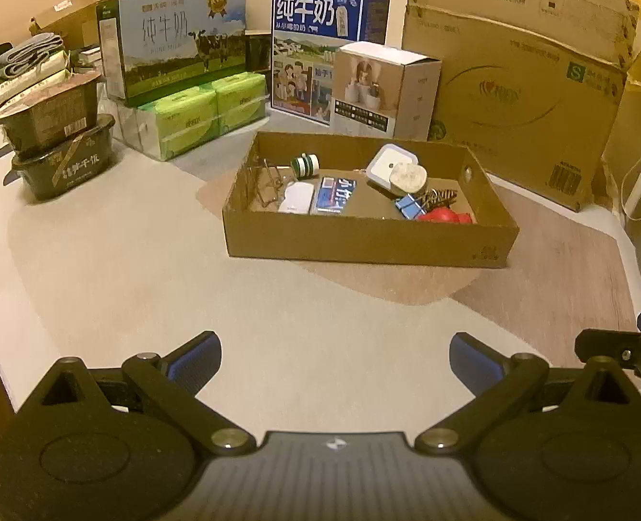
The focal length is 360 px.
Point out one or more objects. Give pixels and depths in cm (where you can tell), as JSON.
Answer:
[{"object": "big cardboard box", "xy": [513, 93], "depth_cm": 48.1}, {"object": "shallow cardboard tray", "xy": [369, 241], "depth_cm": 38.1}, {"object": "blue card pack", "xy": [336, 193], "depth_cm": 45.0}, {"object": "red toy", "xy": [444, 217]}, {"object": "white box", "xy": [388, 88], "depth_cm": 48.5}, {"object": "blue binder clip", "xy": [410, 205], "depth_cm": 45.0}]

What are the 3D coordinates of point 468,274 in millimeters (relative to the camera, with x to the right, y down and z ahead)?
(177, 17, 403)

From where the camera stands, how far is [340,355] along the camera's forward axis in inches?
12.60

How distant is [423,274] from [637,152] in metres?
0.928

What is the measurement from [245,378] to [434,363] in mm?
173

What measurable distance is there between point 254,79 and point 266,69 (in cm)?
10.0

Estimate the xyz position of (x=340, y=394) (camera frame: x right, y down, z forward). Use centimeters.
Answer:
(1.7, 11.4, 29.0)

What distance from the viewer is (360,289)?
37.9 centimetres

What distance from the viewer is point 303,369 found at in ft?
1.006

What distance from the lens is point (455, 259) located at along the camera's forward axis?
1.311 ft

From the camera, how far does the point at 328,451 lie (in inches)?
2.31

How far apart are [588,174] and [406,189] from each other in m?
0.347

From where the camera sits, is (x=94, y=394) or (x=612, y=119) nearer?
(x=94, y=394)

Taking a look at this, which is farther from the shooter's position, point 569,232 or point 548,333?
point 569,232

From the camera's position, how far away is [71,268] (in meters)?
0.372

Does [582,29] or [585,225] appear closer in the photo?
[582,29]

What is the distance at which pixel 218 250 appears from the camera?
1.354 feet

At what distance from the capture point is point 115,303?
34.2cm
